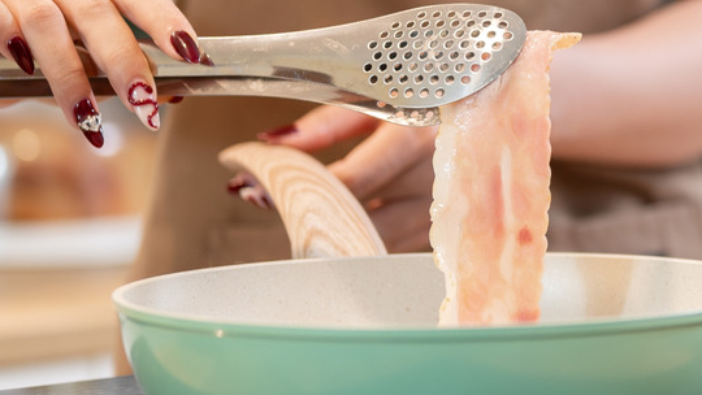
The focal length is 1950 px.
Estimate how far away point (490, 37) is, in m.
0.83
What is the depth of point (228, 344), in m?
0.72
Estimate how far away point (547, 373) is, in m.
0.71
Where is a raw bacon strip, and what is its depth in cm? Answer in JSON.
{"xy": [495, 192], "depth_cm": 84.8}
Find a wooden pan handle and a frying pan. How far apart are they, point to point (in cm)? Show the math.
Wooden pan handle: pixel (308, 202), depth ≈ 95.1 cm
Frying pan: pixel (432, 378), depth ≈ 70.5 cm
Offset across the image ≈ 9.1 cm
Depth offset = 95.1 - 70.5 = 24.6 cm
Total distance = √(offset across the image² + depth offset²) = √(9.1² + 24.6²) = 26.2 cm
